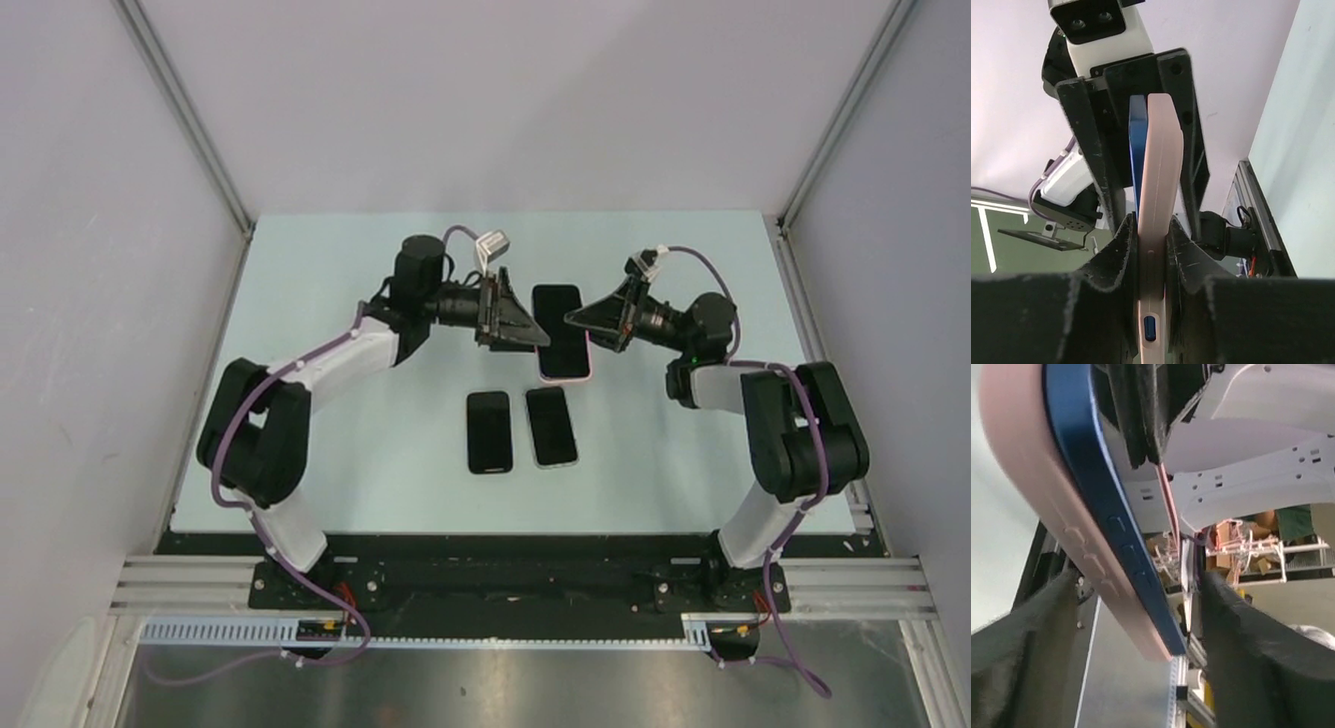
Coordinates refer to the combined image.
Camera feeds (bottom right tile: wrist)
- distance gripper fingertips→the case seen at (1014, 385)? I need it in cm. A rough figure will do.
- 9 centimeters.
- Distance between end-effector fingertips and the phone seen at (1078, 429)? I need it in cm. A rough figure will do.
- 8 centimeters.
